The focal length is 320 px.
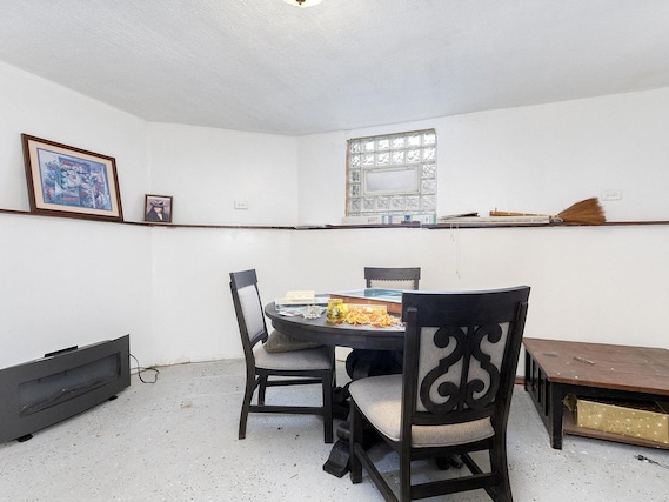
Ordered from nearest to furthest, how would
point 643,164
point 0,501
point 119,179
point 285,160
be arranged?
point 0,501, point 643,164, point 119,179, point 285,160

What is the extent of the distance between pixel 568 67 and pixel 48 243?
3670 mm

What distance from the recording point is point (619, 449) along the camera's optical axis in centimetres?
169

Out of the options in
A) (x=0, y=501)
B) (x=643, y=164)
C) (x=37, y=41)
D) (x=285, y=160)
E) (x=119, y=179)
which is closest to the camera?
(x=0, y=501)

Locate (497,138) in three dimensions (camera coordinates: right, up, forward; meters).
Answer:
(1.41, 0.97, 2.70)

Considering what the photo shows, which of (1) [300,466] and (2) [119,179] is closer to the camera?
(1) [300,466]

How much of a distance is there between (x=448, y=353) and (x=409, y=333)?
0.55 feet

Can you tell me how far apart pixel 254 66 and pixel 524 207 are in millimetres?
2342

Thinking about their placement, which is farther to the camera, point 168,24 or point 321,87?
point 321,87

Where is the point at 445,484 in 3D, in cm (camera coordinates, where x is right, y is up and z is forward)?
(40, -83, 112)

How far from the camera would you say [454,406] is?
1092 millimetres

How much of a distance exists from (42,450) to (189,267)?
1607 mm

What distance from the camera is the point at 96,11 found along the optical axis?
161 cm

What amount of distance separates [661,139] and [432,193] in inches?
65.3

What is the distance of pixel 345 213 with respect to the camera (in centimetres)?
325

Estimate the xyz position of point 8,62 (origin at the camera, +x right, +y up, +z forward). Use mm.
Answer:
(-2081, 1204, 2101)

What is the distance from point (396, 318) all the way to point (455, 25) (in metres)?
1.55

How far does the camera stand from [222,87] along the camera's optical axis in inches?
93.7

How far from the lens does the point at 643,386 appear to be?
5.14 ft

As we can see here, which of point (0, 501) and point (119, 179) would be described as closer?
point (0, 501)

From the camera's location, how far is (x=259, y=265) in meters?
3.21

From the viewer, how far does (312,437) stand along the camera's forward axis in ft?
6.06

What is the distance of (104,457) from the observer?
1.70 meters
